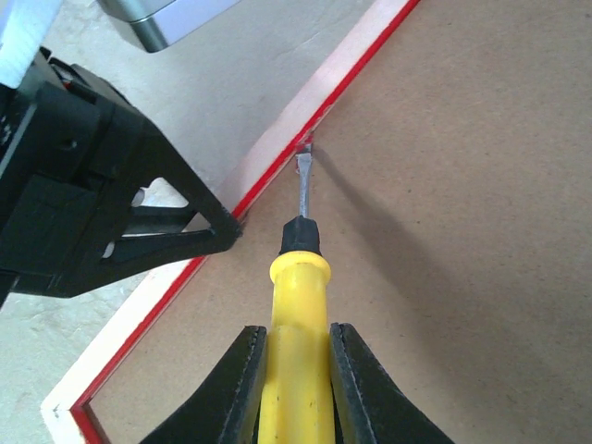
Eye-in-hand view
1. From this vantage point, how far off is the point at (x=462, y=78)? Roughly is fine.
16 centimeters
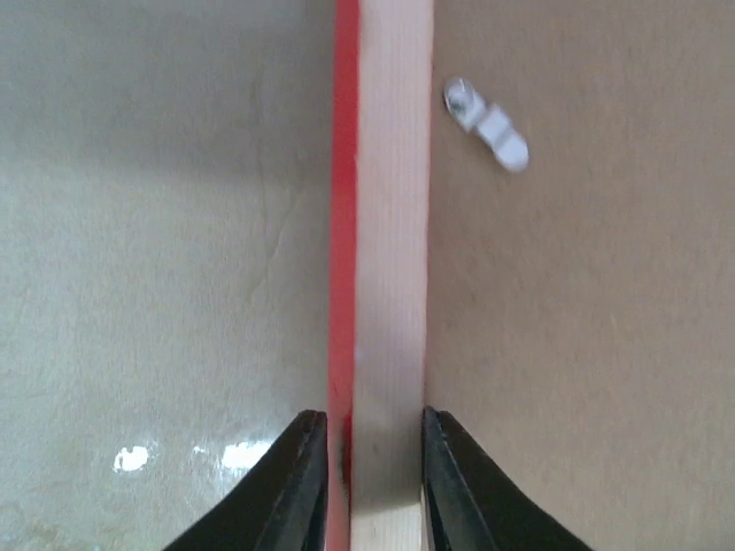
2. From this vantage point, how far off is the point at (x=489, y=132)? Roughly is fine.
17 centimeters
